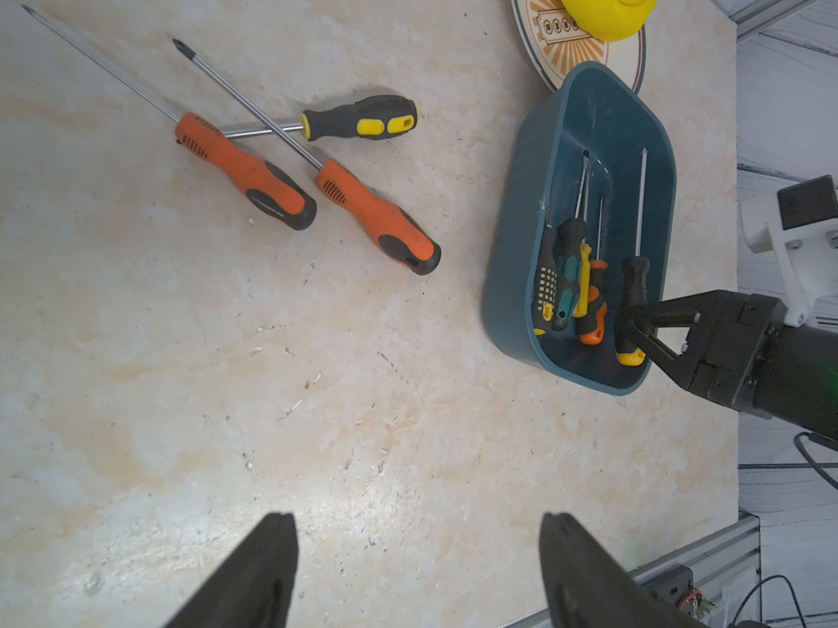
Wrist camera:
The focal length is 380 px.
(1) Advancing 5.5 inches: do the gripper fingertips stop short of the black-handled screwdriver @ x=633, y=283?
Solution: yes
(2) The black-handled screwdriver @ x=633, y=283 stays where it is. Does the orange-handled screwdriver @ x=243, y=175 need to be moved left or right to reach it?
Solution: right
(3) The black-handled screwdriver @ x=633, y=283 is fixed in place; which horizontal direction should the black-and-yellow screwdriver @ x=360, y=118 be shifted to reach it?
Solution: right
